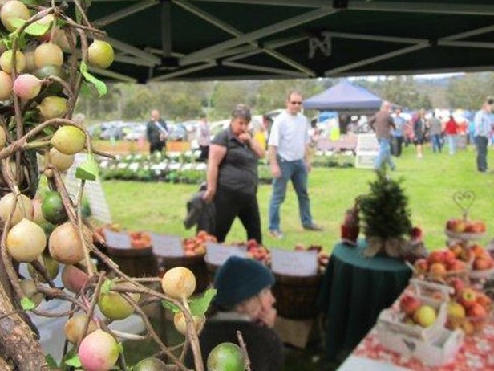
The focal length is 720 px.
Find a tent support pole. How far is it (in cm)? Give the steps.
Location: (378, 59)
Endpoints: (325, 74), (429, 43)
Apparent size = sqrt((429 - 325)**2 + (74 - 43)**2) = 109 px
Real size ~ 74.6 cm
Distance from the camera = focal length * real size / apparent size = 720 * 74.6 / 109 = 492.8 cm
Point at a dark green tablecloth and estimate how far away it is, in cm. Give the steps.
Location: (357, 294)
Endpoints: (327, 356), (377, 256)
Apparent size = sqrt((377 - 327)**2 + (356 - 256)**2) = 112 px
Real size ~ 75.0 cm
Distance from the camera = focal length * real size / apparent size = 720 * 75.0 / 112 = 482.1 cm
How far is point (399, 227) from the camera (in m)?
4.874
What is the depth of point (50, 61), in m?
1.987
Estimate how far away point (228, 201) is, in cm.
646.2
